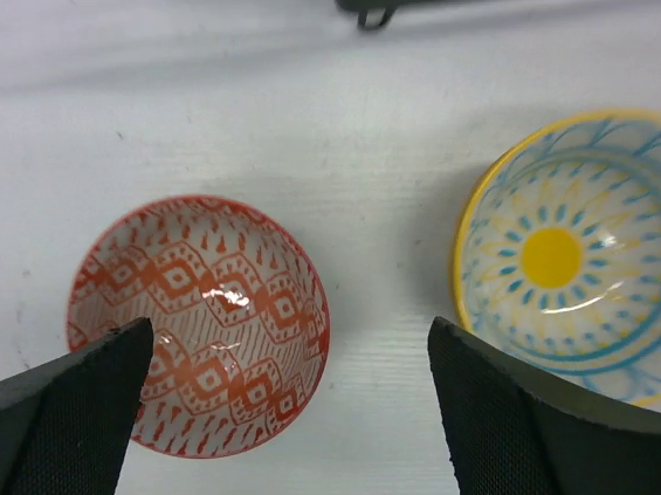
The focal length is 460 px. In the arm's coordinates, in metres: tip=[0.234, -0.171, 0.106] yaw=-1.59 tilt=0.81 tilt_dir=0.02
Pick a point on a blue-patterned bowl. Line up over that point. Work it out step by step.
Blue-patterned bowl: pixel (566, 238)
Spot straight below the gripper: (300, 317)
Offset right in the image ≈ 0.126 m
Offset up in the image ≈ 0.041 m
Image right, in the arm's axes = (cos(yaw), sin(yaw)) = (cos(-1.59), sin(-1.59)) = (-0.019, -1.000)
Image up, in the arm's axes = (-sin(yaw), cos(yaw)) = (1.000, -0.019)
Move = offset right × image right + offset up × image up = 0.126 × (-0.019, -1.000) + 0.041 × (1.000, -0.019) = (0.039, -0.127) m
Goal = tip + move = (0.234, -0.171) + (0.039, -0.127) = (0.273, -0.298) m
Length of the move = √(0.039² + (-0.127)²) = 0.133 m
Lined up to begin with (within 0.02 m)? 0.133 ≥ 0.02, so no
